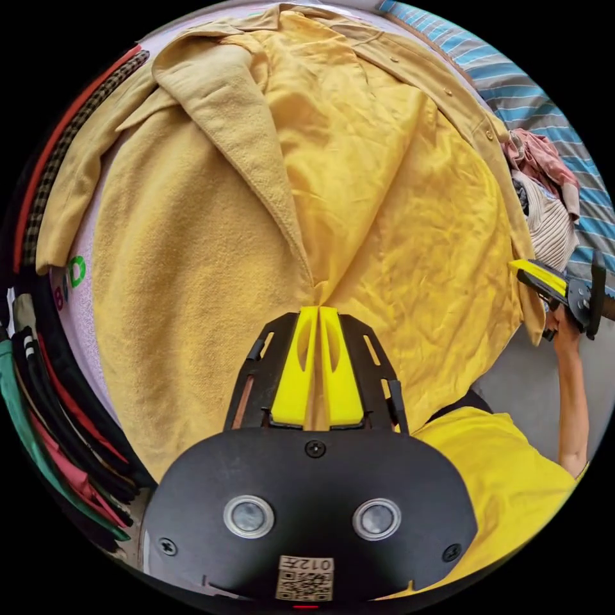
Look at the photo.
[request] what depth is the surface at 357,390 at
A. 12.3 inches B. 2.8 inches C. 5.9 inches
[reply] B
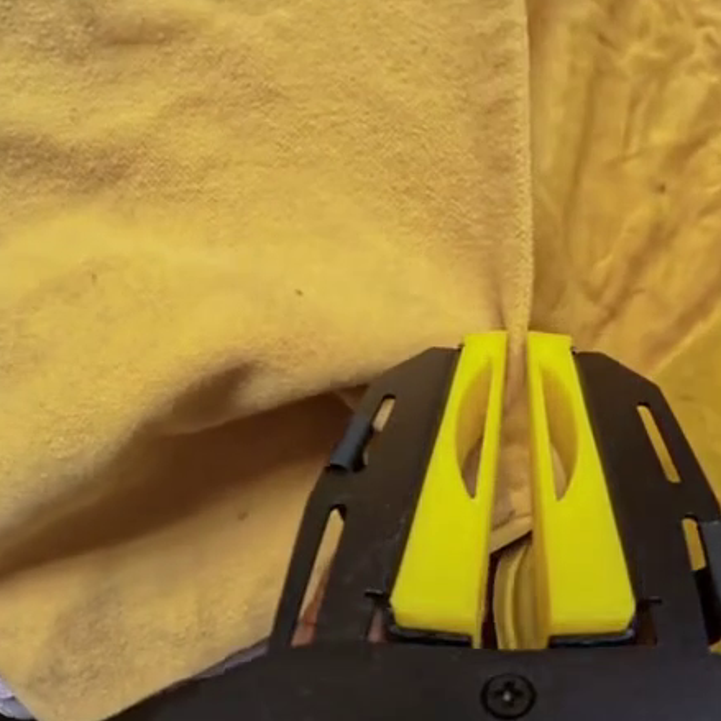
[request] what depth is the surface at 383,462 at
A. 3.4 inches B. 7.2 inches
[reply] A
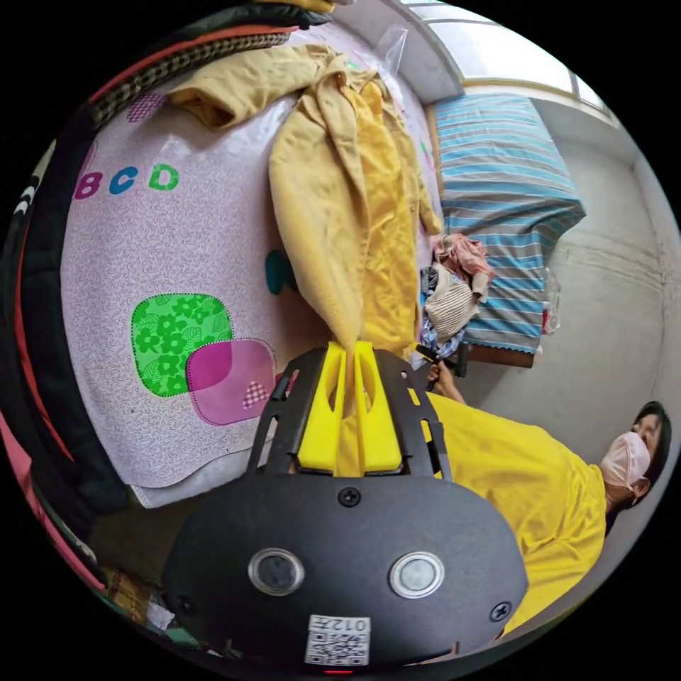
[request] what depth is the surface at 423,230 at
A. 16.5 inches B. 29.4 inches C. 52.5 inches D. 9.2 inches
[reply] B
